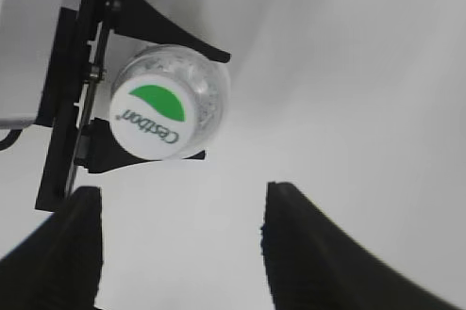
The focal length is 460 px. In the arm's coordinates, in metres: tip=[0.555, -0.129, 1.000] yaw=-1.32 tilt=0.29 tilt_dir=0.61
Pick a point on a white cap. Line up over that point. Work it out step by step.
White cap: pixel (154, 108)
Where the gripper would land: (203, 140)
Offset right in the picture: about -0.014 m
Offset up in the picture: about 0.024 m
Picture right, in the arm's axes = (cos(yaw), sin(yaw)) = (cos(-1.32), sin(-1.32)) = (0.248, -0.969)
Picture up, in the arm's axes = (-sin(yaw), cos(yaw)) = (0.969, 0.248)
Move = offset right * picture right + offset up * picture up = -0.014 * (0.248, -0.969) + 0.024 * (0.969, 0.248) = (0.020, 0.020) m
Goal = tip + move = (0.555, -0.129) + (0.020, 0.020) = (0.575, -0.109) m
Length of the move = sqrt(0.020^2 + 0.020^2) = 0.028 m
Already lined up (within 0.02 m)? 0.028 >= 0.02, so no
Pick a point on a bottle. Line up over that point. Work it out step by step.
Bottle: pixel (171, 91)
Where the gripper would land: (203, 140)
Offset right in the picture: about -0.009 m
Offset up in the picture: about 0.030 m
Picture right, in the arm's axes = (cos(yaw), sin(yaw)) = (cos(-1.32), sin(-1.32)) = (0.248, -0.969)
Picture up, in the arm's axes = (-sin(yaw), cos(yaw)) = (0.969, 0.248)
Move = offset right * picture right + offset up * picture up = -0.009 * (0.248, -0.969) + 0.030 * (0.969, 0.248) = (0.027, 0.016) m
Goal = tip + move = (0.555, -0.129) + (0.027, 0.016) = (0.582, -0.113) m
Length of the move = sqrt(0.027^2 + 0.016^2) = 0.031 m
Already lined up (within 0.02 m)? 0.031 >= 0.02, so no
